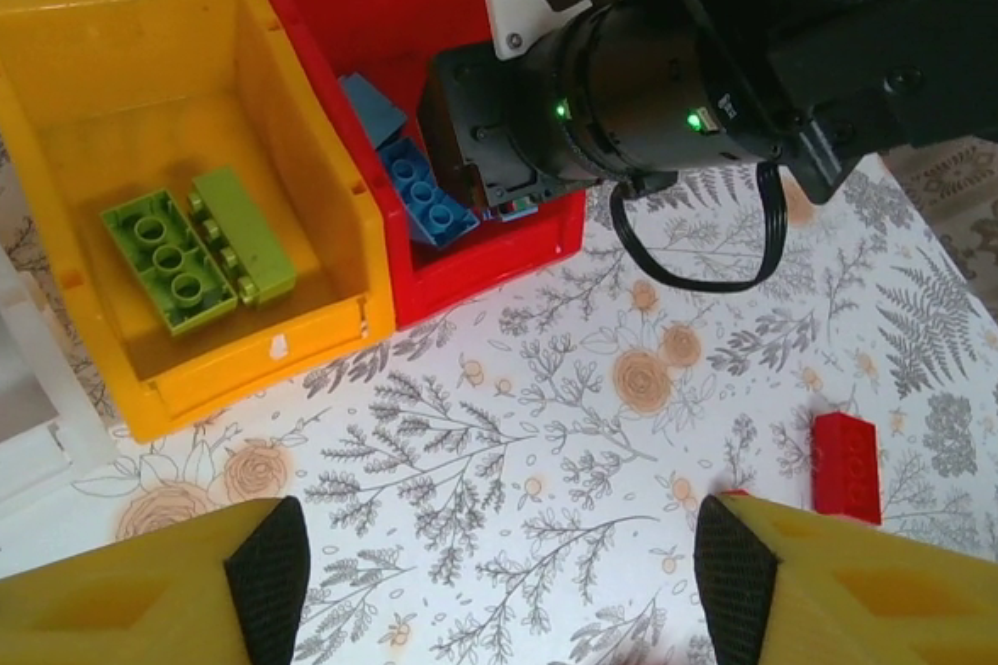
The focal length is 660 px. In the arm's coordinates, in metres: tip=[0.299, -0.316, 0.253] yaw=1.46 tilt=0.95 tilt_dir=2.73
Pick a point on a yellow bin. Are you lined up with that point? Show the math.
Yellow bin: pixel (145, 48)
Going straight down, the gripper lands at: (299, 573)
Gap right in the picture ≈ -0.102 m
Gap up in the picture ≈ 0.221 m
Picture right, in the arm's axes = (cos(yaw), sin(yaw)) = (cos(1.46), sin(1.46)) = (0.111, 0.994)
Picture up, in the arm's axes = (-sin(yaw), cos(yaw)) = (-0.994, 0.111)
Move = gap right × picture right + gap up × picture up = -0.102 × (0.111, 0.994) + 0.221 × (-0.994, 0.111) = (-0.231, -0.077) m
Goal = tip + move = (0.299, -0.316) + (-0.231, -0.077) = (0.068, -0.393) m
Distance to move = √((-0.231)² + (-0.077)²) = 0.243 m
Lined up (within 0.02 m)? 0.243 ≥ 0.02, so no
